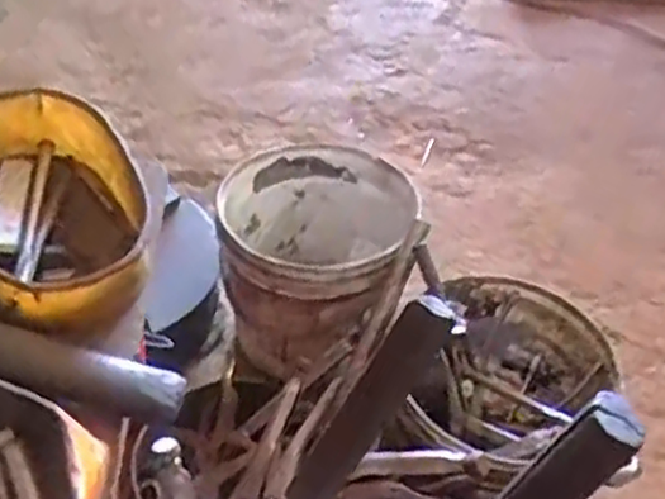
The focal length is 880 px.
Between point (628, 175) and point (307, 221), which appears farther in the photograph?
point (628, 175)

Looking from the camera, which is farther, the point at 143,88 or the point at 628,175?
the point at 628,175

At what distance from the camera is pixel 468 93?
1.224 metres

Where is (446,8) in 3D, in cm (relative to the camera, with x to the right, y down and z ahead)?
(17.4, -36.9, 135.5)

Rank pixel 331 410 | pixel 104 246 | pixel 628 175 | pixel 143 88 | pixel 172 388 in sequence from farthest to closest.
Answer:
pixel 628 175 > pixel 143 88 > pixel 331 410 > pixel 104 246 > pixel 172 388

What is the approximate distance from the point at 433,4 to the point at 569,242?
476 mm

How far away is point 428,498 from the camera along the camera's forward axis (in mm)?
654

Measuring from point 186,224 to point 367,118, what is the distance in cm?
31.3

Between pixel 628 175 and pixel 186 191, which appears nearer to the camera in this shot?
pixel 186 191

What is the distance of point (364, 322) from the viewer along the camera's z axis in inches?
32.34

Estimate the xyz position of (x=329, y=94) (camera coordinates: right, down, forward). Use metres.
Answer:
(-0.003, -0.198, 1.129)

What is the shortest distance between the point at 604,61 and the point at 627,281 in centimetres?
41.4

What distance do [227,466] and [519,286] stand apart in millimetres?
303

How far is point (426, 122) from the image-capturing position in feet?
3.903

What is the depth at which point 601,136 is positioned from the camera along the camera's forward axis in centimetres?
124.3

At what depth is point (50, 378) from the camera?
0.504 meters

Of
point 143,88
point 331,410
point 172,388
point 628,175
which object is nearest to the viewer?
point 172,388

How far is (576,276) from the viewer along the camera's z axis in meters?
1.034

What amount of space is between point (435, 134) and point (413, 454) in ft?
1.946

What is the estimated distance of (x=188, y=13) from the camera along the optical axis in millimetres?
1266

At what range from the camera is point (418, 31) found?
131.3 centimetres

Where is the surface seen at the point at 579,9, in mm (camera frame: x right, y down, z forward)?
(370, -360, 1332)

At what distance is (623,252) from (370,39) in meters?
0.490
